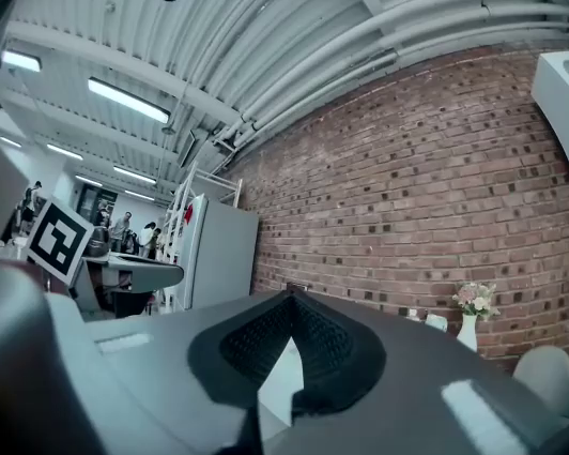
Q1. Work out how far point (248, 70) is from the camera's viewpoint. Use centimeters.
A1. The range from the camera to point (248, 70) is 119.4 cm.

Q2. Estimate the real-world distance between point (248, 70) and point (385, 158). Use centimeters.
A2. In the real scene, point (248, 70) and point (385, 158) are separated by 161.4 cm, point to point.

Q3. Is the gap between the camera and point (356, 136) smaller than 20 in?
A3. no

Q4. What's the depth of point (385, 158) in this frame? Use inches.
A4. In camera coordinates, point (385, 158) has a depth of 30.3 in.

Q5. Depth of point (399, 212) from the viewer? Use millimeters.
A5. Point (399, 212) appears at a camera distance of 691 mm.

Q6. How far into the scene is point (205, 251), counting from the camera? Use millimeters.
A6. Point (205, 251) appears at a camera distance of 1113 mm.

